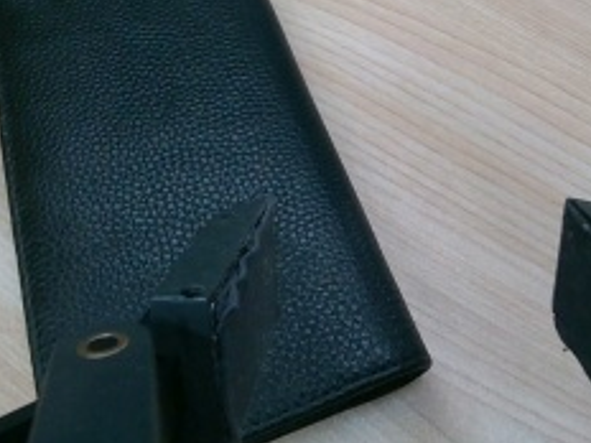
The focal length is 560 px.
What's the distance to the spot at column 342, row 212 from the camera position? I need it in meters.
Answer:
0.161 meters
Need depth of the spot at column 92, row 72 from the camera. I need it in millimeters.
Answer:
186 millimeters
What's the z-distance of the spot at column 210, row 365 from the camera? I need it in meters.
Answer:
0.071 meters
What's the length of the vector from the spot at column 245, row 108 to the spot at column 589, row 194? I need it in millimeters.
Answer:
119 millimeters
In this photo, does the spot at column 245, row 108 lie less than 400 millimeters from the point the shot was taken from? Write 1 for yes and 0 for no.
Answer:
1
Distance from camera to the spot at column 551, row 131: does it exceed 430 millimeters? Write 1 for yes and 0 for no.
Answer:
0
